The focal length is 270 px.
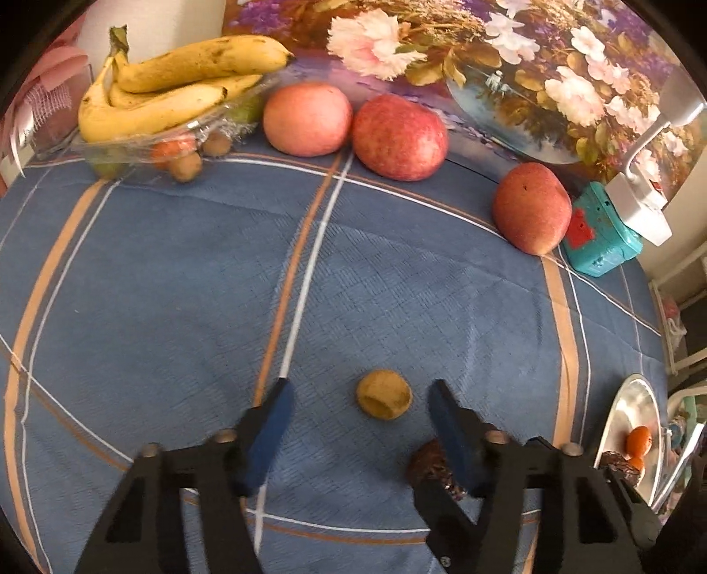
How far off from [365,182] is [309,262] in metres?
0.08

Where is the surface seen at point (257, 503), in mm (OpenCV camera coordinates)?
(-48, 92, 98)

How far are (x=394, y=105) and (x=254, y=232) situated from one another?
0.14 m

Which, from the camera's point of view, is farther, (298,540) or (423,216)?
(423,216)

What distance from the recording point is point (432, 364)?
0.14 m

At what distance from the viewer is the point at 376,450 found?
0.12 m

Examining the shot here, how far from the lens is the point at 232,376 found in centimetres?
12.0

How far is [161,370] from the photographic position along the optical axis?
0.11 meters

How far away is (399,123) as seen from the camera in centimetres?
15.4

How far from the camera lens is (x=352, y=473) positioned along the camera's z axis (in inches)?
4.52

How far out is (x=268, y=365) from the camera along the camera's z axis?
0.13 m

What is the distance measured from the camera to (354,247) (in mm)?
159

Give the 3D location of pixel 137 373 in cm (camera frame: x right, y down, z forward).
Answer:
(-11.7, 3.4, 10.6)

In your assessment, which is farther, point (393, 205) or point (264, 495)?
point (393, 205)

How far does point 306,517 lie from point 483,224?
0.23 metres

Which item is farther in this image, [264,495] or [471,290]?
[471,290]

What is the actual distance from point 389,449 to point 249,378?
7.7 centimetres
